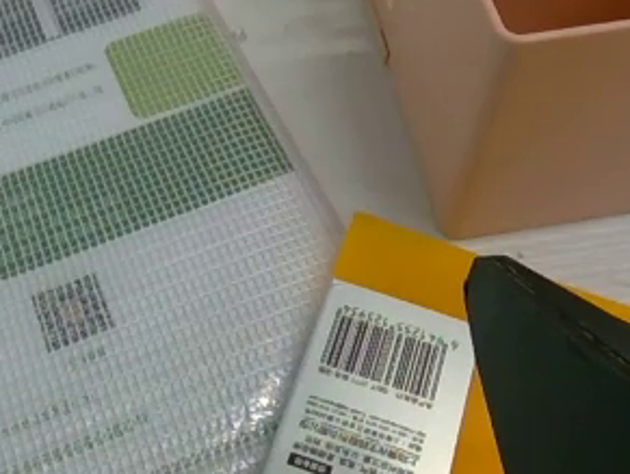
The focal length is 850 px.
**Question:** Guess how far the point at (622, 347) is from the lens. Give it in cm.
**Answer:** The point at (622, 347) sits about 10 centimetres away.

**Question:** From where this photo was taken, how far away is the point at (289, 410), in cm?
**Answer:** 21 centimetres or so.

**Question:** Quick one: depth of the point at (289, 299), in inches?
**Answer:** Somewhere near 10 inches.

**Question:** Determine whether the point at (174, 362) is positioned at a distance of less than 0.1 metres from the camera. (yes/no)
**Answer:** No

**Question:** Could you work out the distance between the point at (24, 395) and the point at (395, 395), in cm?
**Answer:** About 10 centimetres.

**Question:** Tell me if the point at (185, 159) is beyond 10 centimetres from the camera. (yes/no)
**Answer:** Yes

